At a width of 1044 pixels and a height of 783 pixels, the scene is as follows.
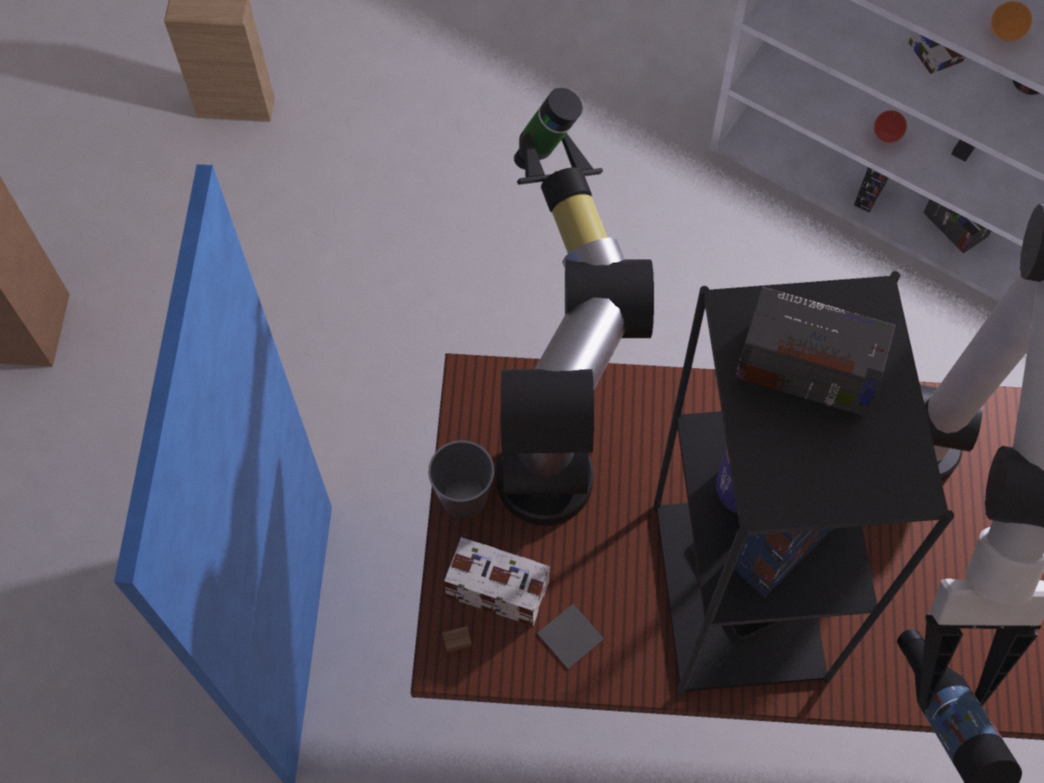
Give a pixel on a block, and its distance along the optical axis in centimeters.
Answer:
[457,639], 195.4 centimeters

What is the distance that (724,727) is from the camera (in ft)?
8.646

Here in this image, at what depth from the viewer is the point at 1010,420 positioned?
2106 mm

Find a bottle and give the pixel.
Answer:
[550, 123]

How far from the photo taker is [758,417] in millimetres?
1419

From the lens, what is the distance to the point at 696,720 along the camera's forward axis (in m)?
2.641

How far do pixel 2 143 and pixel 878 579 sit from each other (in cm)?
218.3

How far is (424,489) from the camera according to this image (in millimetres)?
2838

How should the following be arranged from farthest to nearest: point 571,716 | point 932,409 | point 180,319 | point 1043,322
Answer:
point 571,716 → point 932,409 → point 180,319 → point 1043,322

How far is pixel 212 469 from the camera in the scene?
6.086 ft

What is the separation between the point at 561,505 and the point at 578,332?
29.5 centimetres

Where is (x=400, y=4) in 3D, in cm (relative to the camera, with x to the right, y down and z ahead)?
(-28.1, -89.6, 335.4)

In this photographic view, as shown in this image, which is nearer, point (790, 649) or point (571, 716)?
point (790, 649)

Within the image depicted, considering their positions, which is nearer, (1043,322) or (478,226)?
(1043,322)

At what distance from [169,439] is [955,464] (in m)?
1.088

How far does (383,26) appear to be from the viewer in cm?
332.7

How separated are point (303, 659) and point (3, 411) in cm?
84.6

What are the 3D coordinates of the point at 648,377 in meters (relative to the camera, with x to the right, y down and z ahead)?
(0.187, -0.021, 2.139)

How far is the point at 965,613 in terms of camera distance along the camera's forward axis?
5.100 ft
